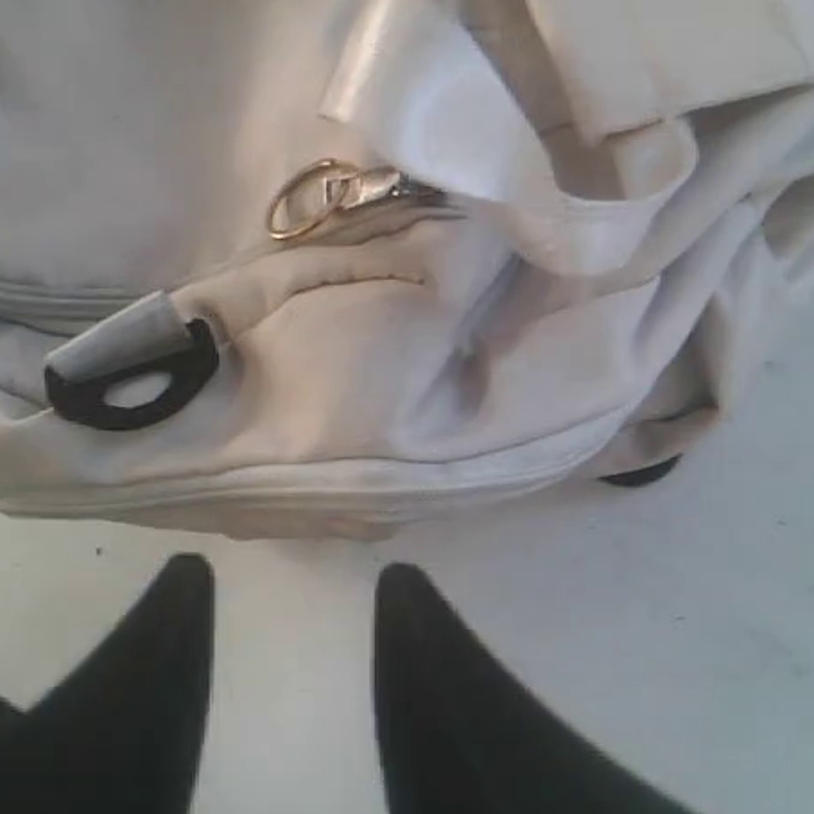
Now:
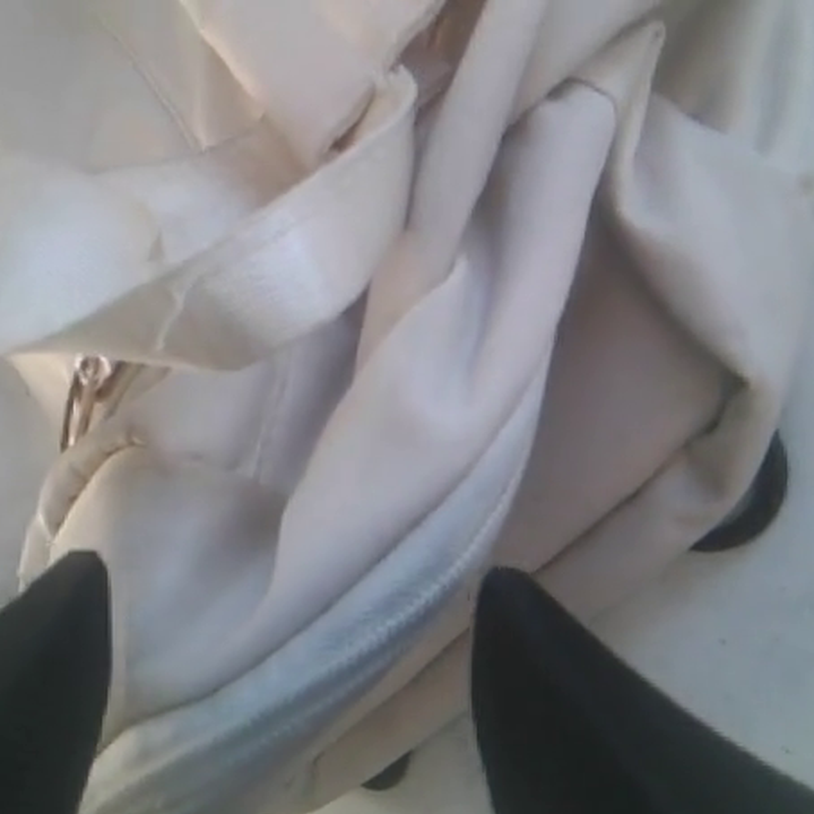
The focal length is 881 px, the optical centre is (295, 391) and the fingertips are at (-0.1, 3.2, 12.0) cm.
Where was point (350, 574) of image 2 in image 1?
[547, 430]
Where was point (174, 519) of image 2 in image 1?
[428, 346]
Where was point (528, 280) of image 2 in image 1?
[682, 307]
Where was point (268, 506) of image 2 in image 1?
[465, 359]
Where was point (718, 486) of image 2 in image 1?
[651, 452]
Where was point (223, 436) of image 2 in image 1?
[462, 301]
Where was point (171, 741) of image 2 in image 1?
[407, 480]
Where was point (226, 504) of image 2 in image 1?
[453, 348]
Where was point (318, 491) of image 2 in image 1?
[528, 370]
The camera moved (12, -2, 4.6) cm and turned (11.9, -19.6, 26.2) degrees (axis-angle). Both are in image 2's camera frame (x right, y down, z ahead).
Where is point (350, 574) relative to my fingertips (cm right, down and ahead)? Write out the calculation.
Same point in image 1: (547, 430)
Lens distortion: small
Without the rotation = (547, 430) rotated by (-11.9, 19.6, -26.2) degrees = (958, 418)
Shift in x = 958 - 350 = 608 px
Pixels from centre = 958 - 295 = 663 px
Depth = (focal length * move right - pixels from centre * move ahead) / shift = (881 * 12 - 663 * 4.6) / 608 = (10572 - 3049.8) / 608 = 7522.2 / 608 = 12.4 cm
Right of the camera = (x - centre x) * depth / focal length = (350 - 295) * 12.4 / 881 = 0.8 cm
Down from the camera = (y - centre y) * depth / focal length = (574 - 391) * 12.4 / 881 = 2.6 cm
Offset = (right, down, depth) - fingertips = (0.8, 2.6, 12.4) - (-0.1, 3.2, 12.0) = (0.9, -0.6, 0.4) cm
Between the fingers? maybe
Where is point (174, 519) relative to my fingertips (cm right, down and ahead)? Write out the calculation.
Same point in image 1: (428, 346)
Lens distortion: small
Without the rotation = (428, 346) rotated by (-11.9, 19.6, -26.2) degrees = (762, 395)
Shift in x = 762 - 174 = 588 px
Pixels from centre = 762 - 295 = 467 px
Depth = (focal length * move right - pixels from centre * move ahead) / shift = (881 * 12 - 467 * 4.6) / 588 = (10572 - 2148.2) / 588 = 8423.8 / 588 = 14.3 cm
Right of the camera = (x - centre x) * depth / focal length = (174 - 295) * 14.3 / 881 = -2.0 cm
Down from the camera = (y - centre y) * depth / focal length = (519 - 391) * 14.3 / 881 = 2.1 cm
Offset = (right, down, depth) - fingertips = (-2.0, 2.1, 14.3) - (-0.1, 3.2, 12.0) = (-1.9, -1.1, 2.3) cm
Between the fingers? no
